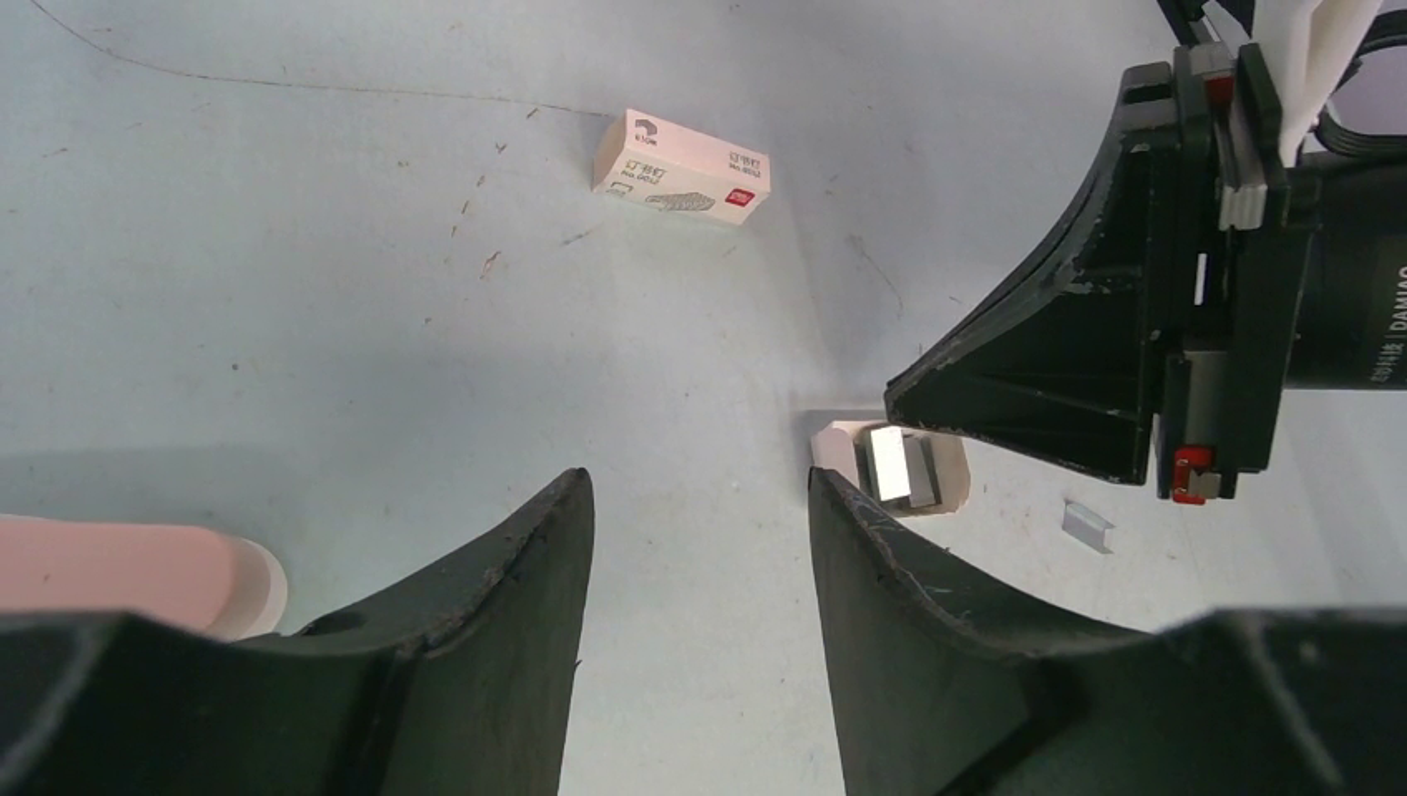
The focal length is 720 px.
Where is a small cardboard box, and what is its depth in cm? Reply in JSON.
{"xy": [671, 169], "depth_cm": 23.1}
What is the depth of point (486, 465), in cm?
20.3
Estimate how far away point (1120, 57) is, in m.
0.46
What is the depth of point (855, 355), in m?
0.28
